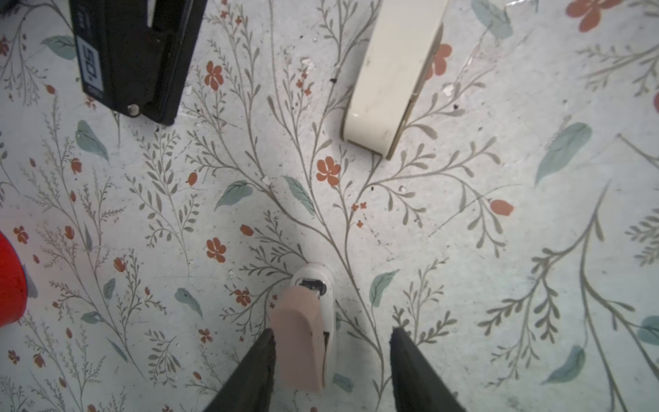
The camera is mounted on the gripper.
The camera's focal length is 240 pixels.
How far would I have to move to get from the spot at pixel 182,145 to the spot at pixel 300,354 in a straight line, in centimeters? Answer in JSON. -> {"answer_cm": 14.1}
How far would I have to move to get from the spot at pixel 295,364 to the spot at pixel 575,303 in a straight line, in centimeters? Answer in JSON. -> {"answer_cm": 14.7}
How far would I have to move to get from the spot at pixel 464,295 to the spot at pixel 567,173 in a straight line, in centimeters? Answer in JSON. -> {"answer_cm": 7.4}
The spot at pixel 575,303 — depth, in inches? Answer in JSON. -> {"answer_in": 4.7}
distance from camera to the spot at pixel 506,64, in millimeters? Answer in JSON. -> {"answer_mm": 109}
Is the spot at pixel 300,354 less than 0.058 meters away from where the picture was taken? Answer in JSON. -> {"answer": false}
